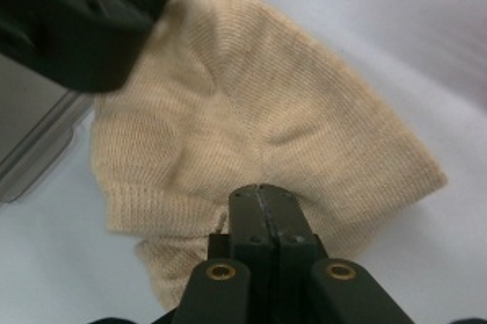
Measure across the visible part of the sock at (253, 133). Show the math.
Real size ~ 6.5 cm
Edges: (126, 233), (343, 65)
Apparent size = sqrt((343 - 126)**2 + (233 - 65)**2) = 274 px
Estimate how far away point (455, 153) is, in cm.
10.9
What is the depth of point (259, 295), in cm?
7.1
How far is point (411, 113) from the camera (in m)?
0.116
